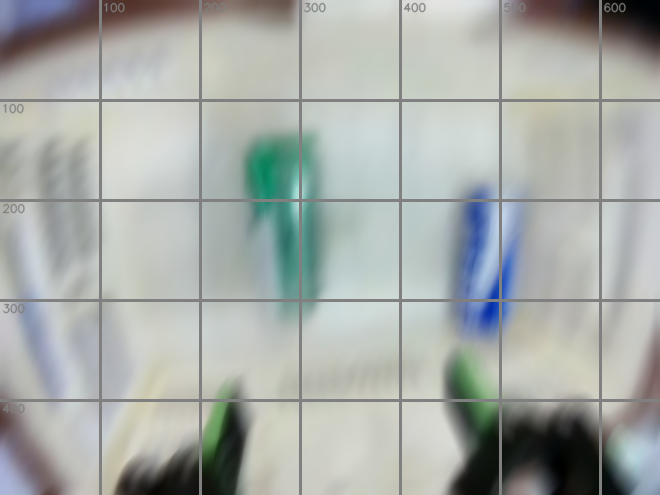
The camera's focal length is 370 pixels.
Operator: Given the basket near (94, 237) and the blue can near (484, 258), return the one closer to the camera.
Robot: The basket
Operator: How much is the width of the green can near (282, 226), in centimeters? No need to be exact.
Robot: 5 cm
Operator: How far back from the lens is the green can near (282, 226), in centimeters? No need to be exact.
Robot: 27 cm
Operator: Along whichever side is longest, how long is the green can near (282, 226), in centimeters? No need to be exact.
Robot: 13 cm
